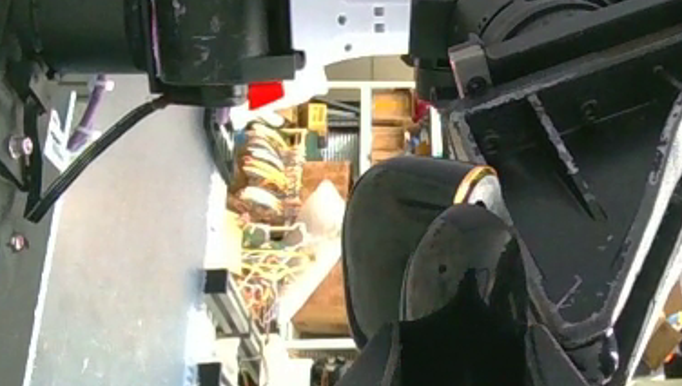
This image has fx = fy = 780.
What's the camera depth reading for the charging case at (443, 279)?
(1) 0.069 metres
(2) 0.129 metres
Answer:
2
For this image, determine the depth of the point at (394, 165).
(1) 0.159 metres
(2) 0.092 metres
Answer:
1
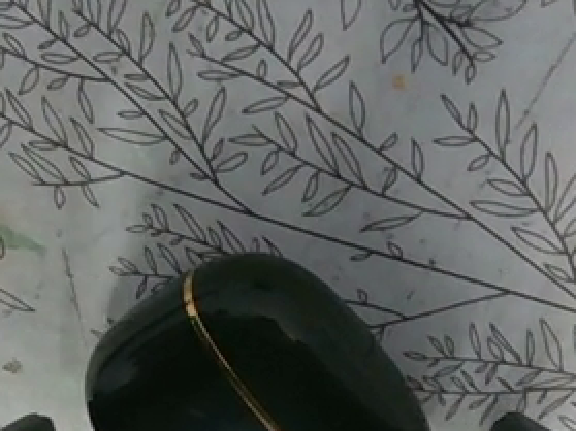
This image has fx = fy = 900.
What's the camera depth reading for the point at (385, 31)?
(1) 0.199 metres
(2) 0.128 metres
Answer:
2
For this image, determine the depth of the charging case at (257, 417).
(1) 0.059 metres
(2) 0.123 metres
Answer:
2
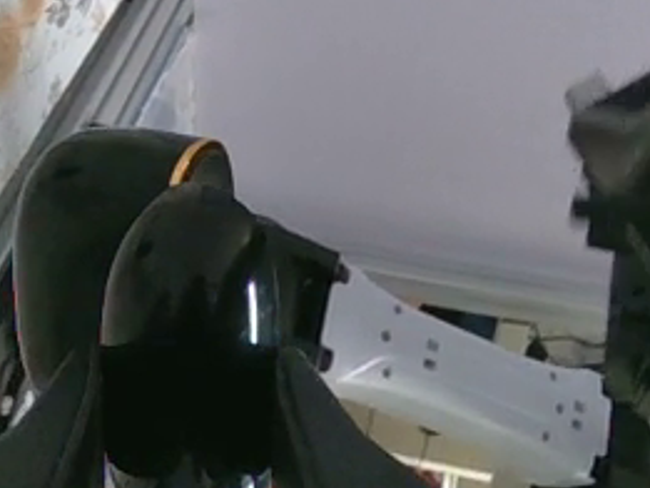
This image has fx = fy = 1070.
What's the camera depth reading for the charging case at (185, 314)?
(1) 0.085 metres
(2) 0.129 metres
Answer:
2
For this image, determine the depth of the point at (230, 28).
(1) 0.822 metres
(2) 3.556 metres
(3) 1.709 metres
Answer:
1
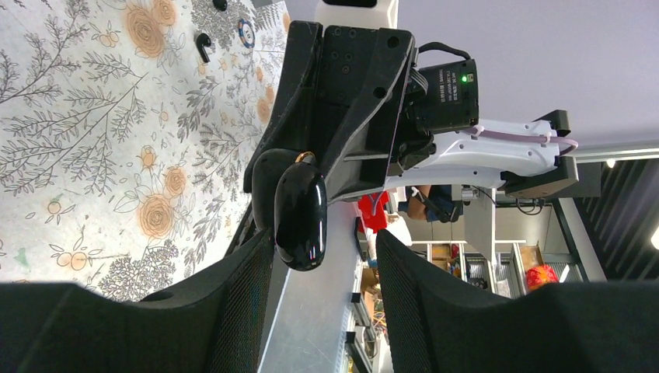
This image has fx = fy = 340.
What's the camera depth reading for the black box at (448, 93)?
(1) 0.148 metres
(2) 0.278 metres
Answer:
2
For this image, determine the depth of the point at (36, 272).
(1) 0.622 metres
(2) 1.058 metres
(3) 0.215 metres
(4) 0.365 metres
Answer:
3
